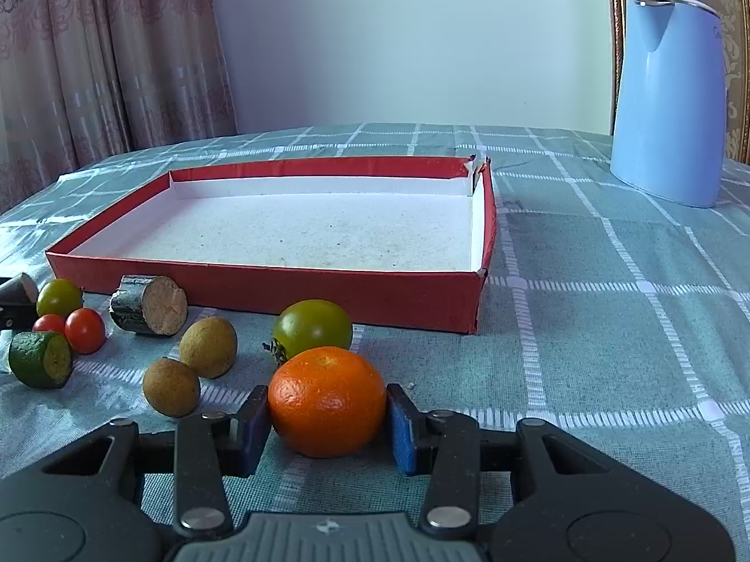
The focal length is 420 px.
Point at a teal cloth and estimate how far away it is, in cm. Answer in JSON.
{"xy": [631, 312], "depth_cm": 19.2}
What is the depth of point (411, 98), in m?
1.072
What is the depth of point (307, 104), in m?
1.238
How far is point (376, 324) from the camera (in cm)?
21.4
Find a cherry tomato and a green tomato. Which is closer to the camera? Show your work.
Cherry tomato: at (83, 329), depth ≈ 21.4 cm
Green tomato: at (313, 322), depth ≈ 17.9 cm
Comparison: 17.9 < 21.4
Answer: green tomato
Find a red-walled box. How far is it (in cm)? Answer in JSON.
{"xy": [391, 239], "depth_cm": 29.0}
